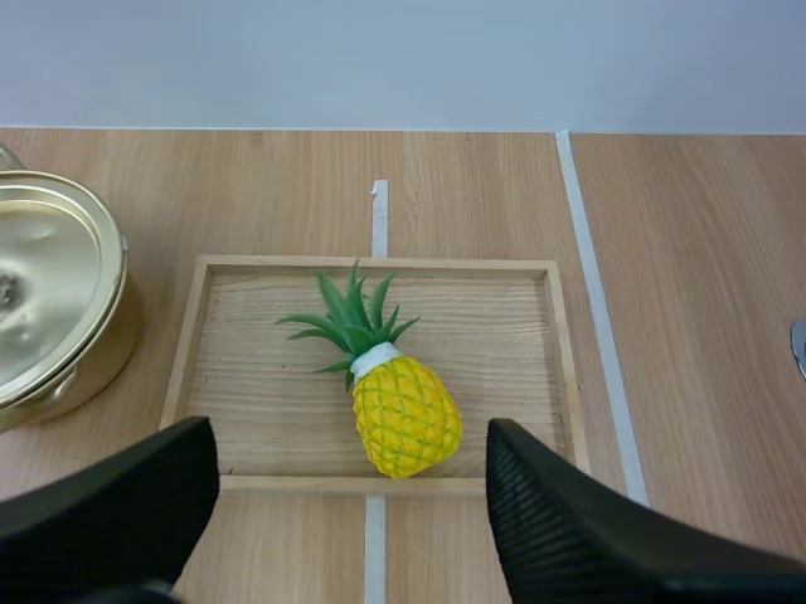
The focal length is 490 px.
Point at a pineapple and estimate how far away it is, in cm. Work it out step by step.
Location: (407, 414)
Opposite edges: (320, 272), (434, 465)
Apparent size = √((434 - 320)² + (465 - 272)²) = 224 px
Real size ≈ 13.2 cm
Depth = focal length × real size / apparent size = 490 × 13.2 / 224 = 28.9 cm
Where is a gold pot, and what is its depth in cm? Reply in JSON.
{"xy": [68, 298], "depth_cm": 28.5}
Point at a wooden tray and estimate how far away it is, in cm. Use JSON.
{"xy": [491, 332], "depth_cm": 35.0}
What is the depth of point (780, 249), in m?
0.40
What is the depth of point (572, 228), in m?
0.40
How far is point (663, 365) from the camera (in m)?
0.35
